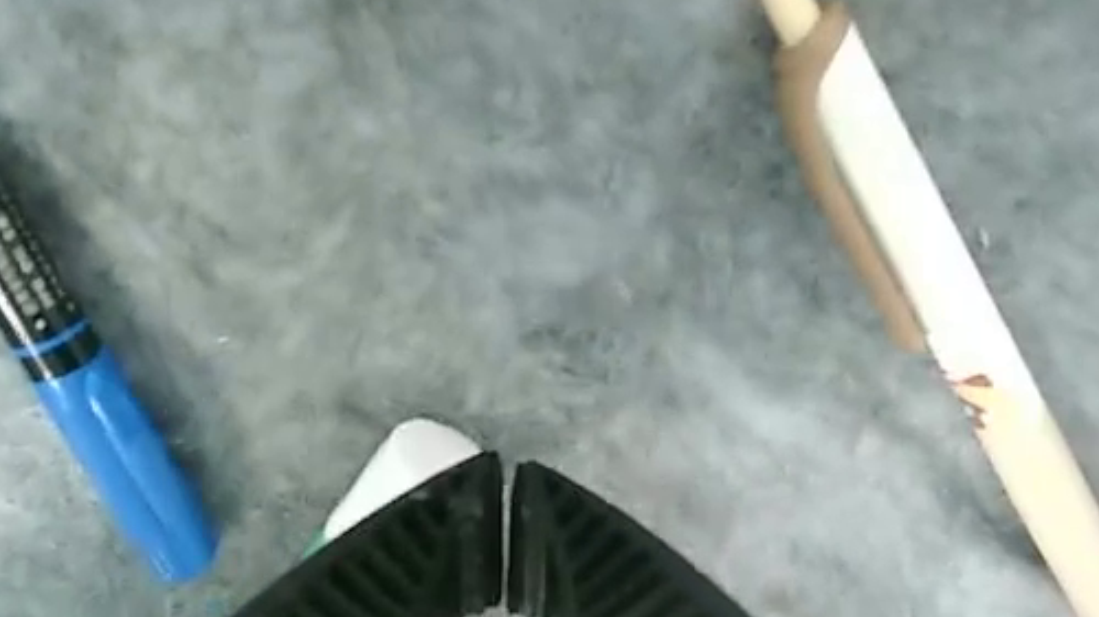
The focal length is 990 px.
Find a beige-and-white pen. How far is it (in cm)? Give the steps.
Pixel: (952, 304)
Edges: (905, 347), (993, 303)
Span in pixels = √((993 − 905)² + (347 − 303)²) = 98 px
Actual span ≈ 1.3 cm
Distance = focal length × actual span / span in pixels = 990 × 1.3 / 98 = 13.1 cm
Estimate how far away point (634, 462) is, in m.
0.16
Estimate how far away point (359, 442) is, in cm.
15.7
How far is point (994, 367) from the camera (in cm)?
14.3
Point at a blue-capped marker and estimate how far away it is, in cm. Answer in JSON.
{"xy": [62, 363], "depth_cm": 14.0}
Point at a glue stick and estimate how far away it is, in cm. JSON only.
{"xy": [401, 460], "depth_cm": 14.8}
